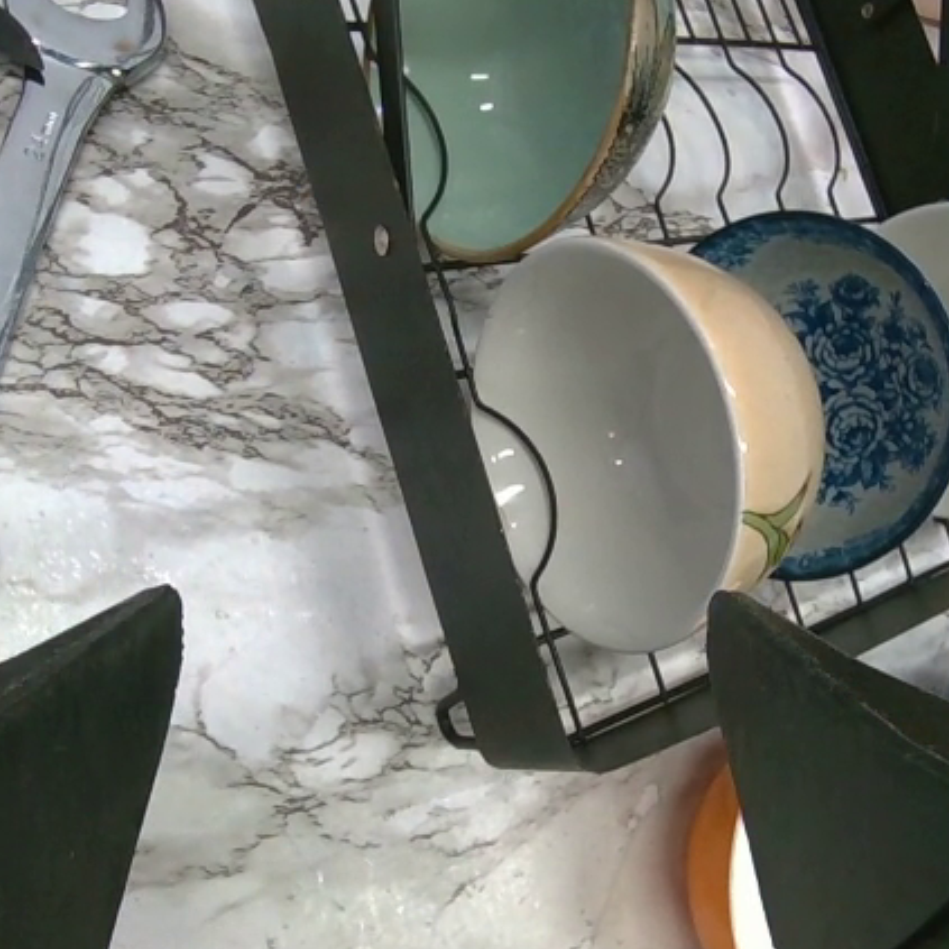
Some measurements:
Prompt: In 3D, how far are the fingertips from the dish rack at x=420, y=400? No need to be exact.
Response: The dish rack at x=420, y=400 is located 4 inches from the end effector's fingertips.

